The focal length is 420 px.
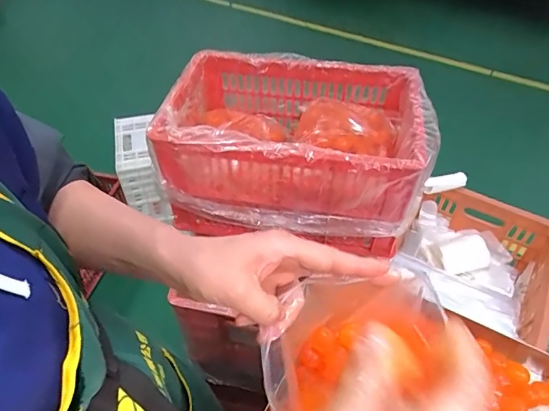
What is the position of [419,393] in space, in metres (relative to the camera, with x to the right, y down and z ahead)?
(0.076, 0.099, 0.219)

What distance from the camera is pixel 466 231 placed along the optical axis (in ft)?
3.217

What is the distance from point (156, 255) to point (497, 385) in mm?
475

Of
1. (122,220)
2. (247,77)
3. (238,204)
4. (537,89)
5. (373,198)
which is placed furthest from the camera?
(537,89)

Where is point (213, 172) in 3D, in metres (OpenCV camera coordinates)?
(-0.108, -0.058, 0.739)

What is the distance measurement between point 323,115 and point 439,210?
39.9 centimetres

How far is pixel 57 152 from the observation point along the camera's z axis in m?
0.395

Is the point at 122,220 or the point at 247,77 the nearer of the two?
the point at 122,220

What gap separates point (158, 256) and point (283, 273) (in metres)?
0.098

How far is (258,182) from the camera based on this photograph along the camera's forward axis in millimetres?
736

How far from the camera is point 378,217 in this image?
0.738 m

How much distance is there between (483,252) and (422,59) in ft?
5.049

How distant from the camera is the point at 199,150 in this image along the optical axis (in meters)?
0.685

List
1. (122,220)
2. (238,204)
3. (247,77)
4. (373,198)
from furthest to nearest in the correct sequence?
(247,77) > (238,204) > (373,198) > (122,220)

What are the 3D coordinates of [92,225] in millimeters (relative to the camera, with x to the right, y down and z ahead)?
(-157, 18, 363)

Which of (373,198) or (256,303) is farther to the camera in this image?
(373,198)

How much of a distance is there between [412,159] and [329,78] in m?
0.281

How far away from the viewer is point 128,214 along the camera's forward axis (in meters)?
0.356

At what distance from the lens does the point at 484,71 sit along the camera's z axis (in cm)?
211.0

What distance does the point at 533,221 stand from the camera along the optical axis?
878 mm

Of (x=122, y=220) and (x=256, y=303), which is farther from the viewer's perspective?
(x=122, y=220)

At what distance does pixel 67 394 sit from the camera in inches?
9.05

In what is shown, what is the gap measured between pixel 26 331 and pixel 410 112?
70.3 cm
